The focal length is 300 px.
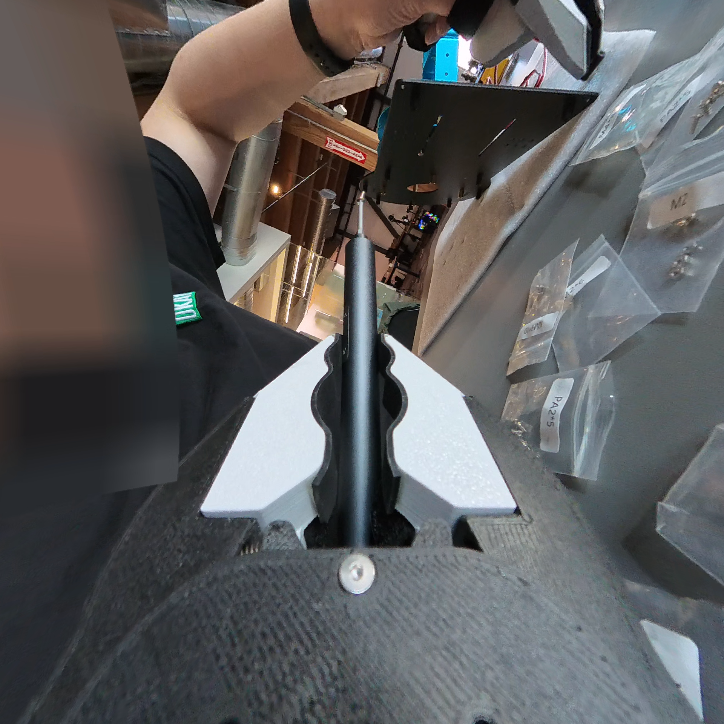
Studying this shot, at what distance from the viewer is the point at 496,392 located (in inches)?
6.87

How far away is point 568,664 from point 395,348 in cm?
9.2

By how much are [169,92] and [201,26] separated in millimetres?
2538

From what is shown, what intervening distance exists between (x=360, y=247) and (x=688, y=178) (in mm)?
124

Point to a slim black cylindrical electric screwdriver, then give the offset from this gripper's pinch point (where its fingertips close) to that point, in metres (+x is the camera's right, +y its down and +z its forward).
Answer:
(358, 352), offset (0.000, 0.009, -0.022)

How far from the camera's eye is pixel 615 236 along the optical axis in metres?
0.13

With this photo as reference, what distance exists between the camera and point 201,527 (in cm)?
6.1

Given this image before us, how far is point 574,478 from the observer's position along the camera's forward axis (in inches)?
4.09

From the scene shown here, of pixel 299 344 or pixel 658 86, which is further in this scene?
pixel 299 344

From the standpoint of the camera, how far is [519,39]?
0.21m

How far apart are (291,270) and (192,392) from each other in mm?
5062

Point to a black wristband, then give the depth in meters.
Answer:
(313, 43), 0.266 meters

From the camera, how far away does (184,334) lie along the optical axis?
26.6 centimetres

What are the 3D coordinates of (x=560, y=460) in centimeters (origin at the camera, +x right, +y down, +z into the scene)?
(7.3, 3.6, 11.2)

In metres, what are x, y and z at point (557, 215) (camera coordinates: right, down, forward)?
(0.122, -0.091, 0.189)

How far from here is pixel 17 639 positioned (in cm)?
15.6

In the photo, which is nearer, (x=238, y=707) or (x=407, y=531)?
(x=238, y=707)

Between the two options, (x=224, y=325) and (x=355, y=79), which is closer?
(x=224, y=325)

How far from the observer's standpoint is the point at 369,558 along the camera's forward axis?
0.05 metres
